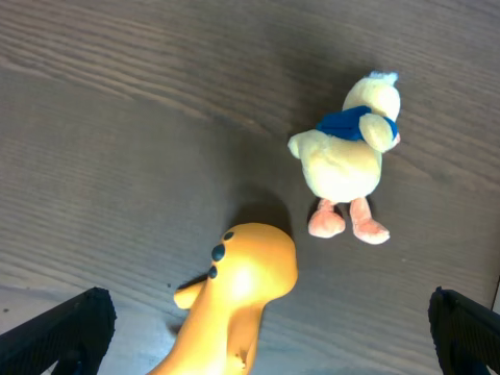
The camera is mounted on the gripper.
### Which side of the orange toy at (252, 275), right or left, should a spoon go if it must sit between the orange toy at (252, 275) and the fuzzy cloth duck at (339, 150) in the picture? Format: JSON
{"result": "right"}

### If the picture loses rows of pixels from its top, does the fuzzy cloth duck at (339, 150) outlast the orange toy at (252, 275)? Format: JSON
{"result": "no"}

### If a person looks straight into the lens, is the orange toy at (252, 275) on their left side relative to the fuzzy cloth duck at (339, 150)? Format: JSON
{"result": "no"}

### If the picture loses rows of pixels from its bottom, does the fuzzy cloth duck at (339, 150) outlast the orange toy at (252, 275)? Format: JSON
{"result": "yes"}

